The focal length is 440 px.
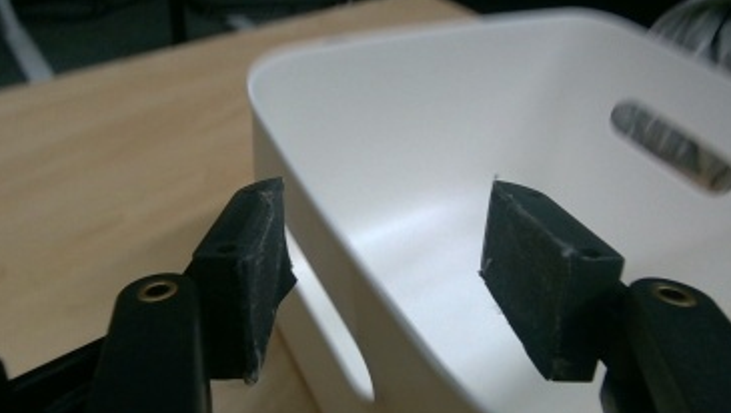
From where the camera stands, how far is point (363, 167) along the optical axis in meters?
0.283

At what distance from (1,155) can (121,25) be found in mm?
1632

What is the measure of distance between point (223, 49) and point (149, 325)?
472 mm

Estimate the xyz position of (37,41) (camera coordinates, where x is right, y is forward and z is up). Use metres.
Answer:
(-1.165, 1.471, 0.586)

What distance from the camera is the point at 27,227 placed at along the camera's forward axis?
0.276m

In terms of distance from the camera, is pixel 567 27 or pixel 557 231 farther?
pixel 567 27

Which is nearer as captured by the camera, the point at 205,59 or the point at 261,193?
the point at 261,193

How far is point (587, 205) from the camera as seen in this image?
336 millimetres

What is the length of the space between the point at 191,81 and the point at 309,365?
0.318 m

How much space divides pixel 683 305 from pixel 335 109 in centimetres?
20.1

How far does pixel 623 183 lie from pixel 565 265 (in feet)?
0.943

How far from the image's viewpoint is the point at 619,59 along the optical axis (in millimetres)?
300

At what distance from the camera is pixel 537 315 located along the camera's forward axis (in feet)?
0.274

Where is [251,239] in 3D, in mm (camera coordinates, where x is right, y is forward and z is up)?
(-20, 75, -6)

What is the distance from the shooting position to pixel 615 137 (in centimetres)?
31.5

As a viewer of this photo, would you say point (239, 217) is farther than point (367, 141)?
No

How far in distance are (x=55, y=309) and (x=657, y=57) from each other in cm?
40.1

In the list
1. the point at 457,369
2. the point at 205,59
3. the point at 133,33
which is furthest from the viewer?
the point at 133,33

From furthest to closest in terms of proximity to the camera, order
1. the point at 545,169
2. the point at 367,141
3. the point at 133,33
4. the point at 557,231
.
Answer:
the point at 133,33 → the point at 545,169 → the point at 367,141 → the point at 557,231

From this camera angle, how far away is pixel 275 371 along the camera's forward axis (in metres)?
0.240

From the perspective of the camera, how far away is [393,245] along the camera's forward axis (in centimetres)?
30.8

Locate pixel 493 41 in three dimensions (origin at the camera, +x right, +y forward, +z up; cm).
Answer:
(8.1, 27.9, 10.6)

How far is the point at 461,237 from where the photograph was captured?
0.322 meters
